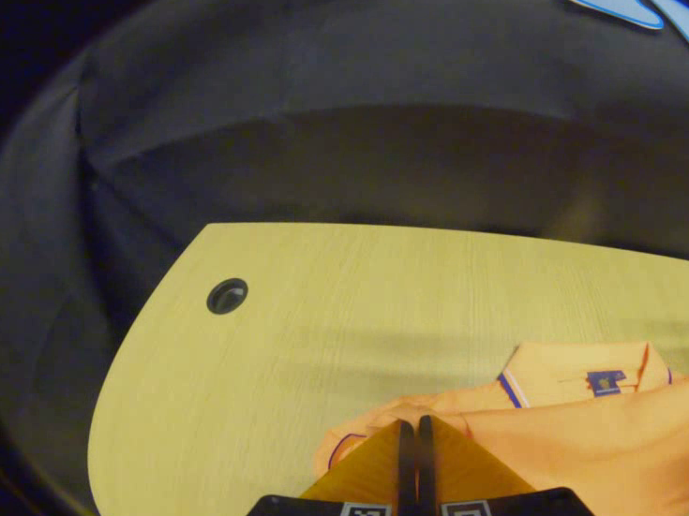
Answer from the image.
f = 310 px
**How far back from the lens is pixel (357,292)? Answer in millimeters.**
about 350 mm

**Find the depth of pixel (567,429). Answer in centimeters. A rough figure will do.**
about 14 cm

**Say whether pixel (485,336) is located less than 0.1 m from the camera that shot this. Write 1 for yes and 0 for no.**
0

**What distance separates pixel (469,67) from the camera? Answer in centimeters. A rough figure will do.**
about 24 cm

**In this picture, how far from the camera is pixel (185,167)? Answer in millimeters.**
about 453 mm

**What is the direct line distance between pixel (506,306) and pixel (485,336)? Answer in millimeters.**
about 53 mm

